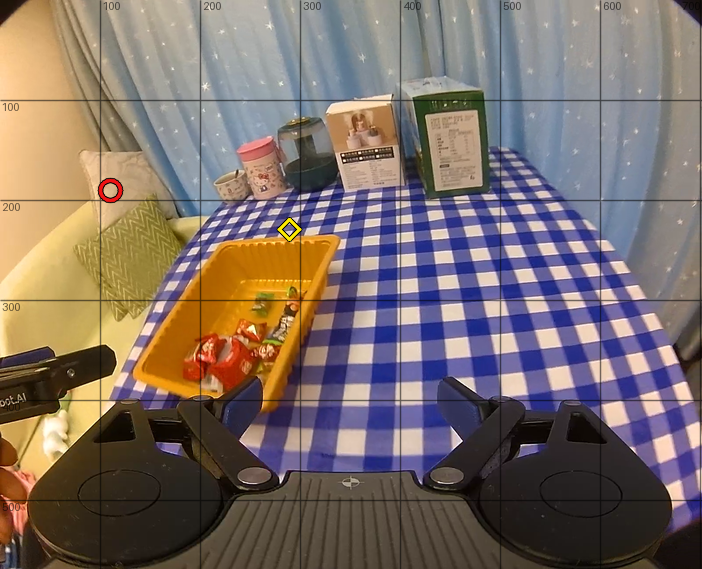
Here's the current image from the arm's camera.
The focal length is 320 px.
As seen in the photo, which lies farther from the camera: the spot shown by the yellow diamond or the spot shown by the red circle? That would be the spot shown by the red circle.
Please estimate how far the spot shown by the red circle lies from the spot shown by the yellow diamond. About 103.6 cm, straight-line.
